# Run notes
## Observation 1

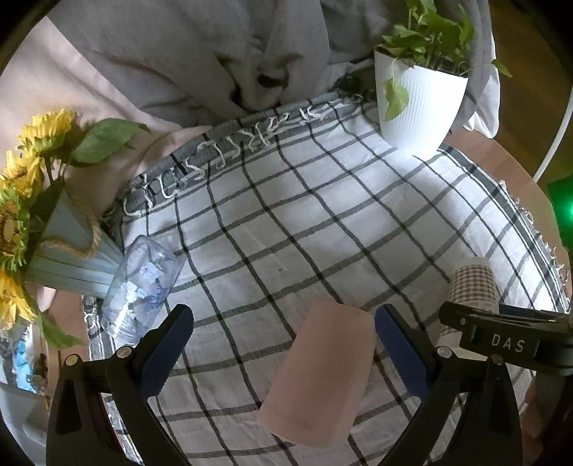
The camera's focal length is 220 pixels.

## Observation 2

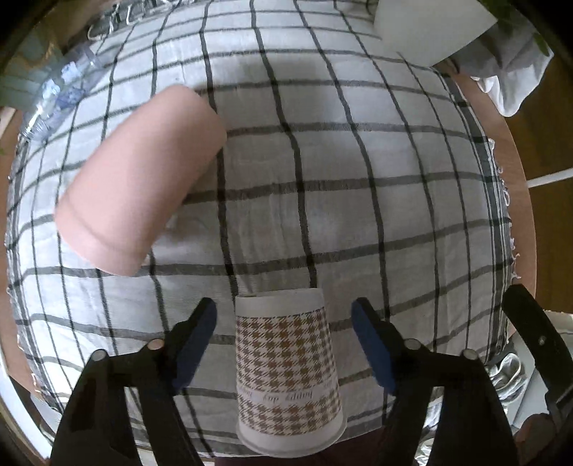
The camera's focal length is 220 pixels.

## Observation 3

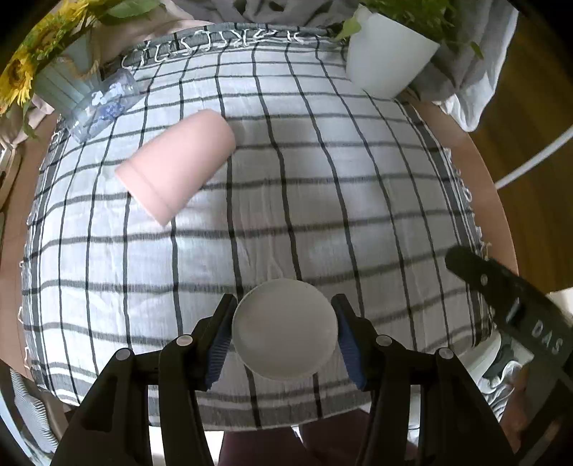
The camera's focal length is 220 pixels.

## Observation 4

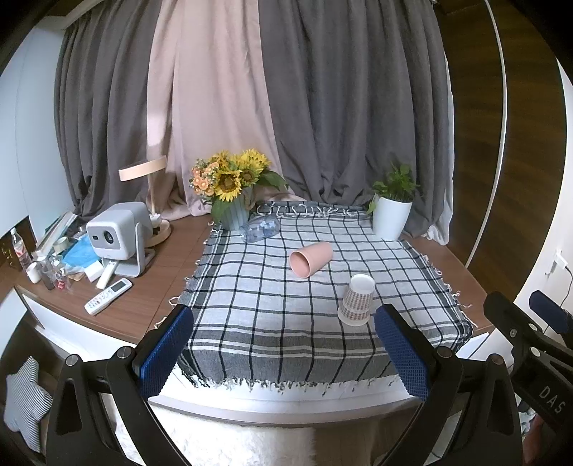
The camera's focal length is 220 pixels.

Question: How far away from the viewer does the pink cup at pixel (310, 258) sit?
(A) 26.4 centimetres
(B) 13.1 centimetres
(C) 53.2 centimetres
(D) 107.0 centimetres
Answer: C

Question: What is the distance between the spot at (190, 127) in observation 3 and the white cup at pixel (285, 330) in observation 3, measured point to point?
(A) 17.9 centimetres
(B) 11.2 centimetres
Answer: A

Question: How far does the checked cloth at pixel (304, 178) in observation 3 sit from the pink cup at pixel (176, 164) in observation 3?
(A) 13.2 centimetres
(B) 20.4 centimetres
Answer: A

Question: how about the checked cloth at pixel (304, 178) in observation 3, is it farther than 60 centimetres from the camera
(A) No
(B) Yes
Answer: A

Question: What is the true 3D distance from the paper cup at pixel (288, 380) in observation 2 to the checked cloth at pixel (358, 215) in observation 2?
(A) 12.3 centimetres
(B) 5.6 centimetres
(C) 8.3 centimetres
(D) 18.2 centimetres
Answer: A

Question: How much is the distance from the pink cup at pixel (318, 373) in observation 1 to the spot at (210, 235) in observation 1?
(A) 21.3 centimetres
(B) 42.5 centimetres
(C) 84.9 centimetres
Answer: A

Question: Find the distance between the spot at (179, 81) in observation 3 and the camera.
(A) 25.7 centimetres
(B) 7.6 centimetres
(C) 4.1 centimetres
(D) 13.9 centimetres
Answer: A

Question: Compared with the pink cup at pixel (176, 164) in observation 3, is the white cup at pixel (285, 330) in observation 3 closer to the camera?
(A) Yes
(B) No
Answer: A

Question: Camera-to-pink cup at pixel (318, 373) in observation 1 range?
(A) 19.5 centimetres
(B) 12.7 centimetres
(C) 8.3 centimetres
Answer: B

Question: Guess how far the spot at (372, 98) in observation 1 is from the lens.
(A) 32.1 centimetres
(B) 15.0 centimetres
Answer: A

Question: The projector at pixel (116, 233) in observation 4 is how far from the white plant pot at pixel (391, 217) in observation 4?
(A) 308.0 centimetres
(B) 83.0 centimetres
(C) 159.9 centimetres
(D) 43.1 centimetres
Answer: B

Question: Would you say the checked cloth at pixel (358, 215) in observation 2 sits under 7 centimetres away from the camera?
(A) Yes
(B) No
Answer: B

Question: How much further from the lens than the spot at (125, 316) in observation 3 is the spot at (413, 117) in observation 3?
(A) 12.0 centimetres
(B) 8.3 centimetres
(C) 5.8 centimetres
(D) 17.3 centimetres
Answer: A

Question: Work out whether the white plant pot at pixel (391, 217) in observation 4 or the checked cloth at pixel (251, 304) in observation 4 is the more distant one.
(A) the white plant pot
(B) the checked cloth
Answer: A

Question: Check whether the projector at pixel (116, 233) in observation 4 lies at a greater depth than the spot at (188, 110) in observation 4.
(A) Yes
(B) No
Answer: B

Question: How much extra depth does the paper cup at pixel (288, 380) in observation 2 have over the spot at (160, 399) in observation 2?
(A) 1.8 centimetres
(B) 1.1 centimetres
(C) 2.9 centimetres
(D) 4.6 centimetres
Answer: D

